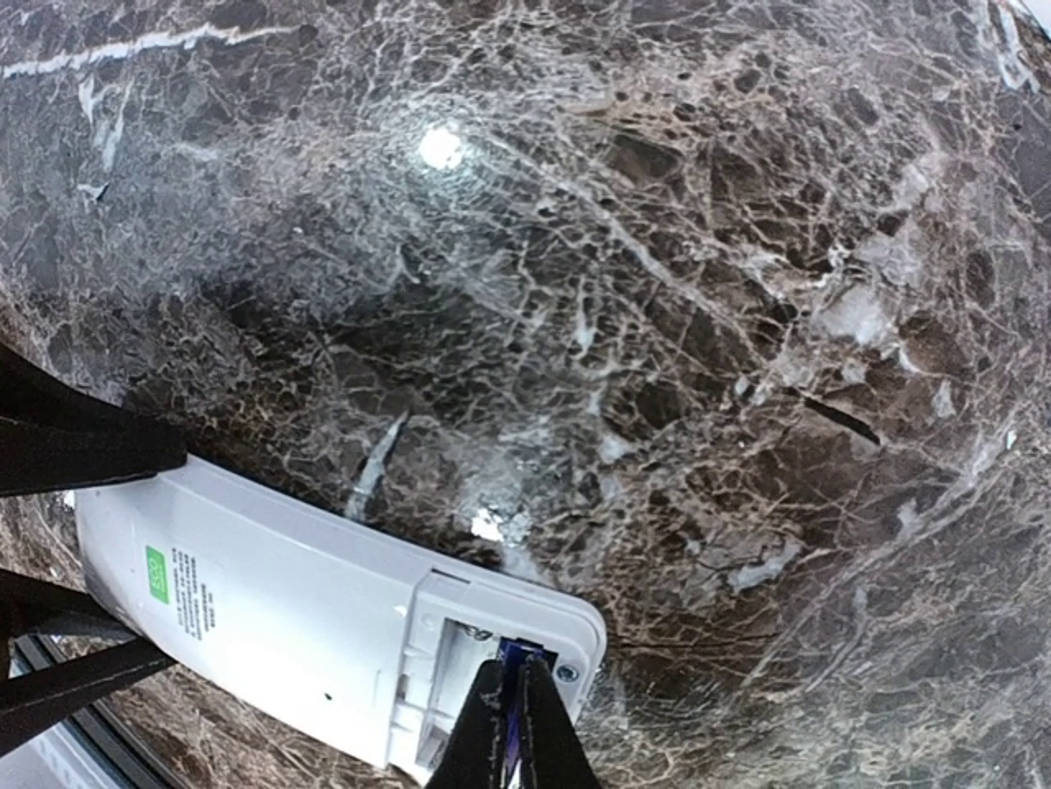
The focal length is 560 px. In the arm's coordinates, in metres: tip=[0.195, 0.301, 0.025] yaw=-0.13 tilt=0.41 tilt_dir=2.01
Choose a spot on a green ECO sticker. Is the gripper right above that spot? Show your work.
Green ECO sticker: pixel (155, 559)
Spot straight below the gripper: (530, 637)
Error right in the picture ≈ -0.086 m
Error up in the picture ≈ 0.012 m
Picture right, in the arm's axes = (cos(yaw), sin(yaw)) = (cos(-0.13), sin(-0.13)) = (0.992, -0.130)
Picture up, in the arm's axes = (-sin(yaw), cos(yaw)) = (0.130, 0.992)
Move = error right × picture right + error up × picture up = -0.086 × (0.992, -0.130) + 0.012 × (0.130, 0.992) = (-0.084, 0.023) m
New position = tip + move = (0.195, 0.301) + (-0.084, 0.023) = (0.111, 0.324) m
Length of the move = √((-0.084)² + 0.023²) = 0.087 m
Lined up (within 0.02 m)? 0.087 ≥ 0.02, so no
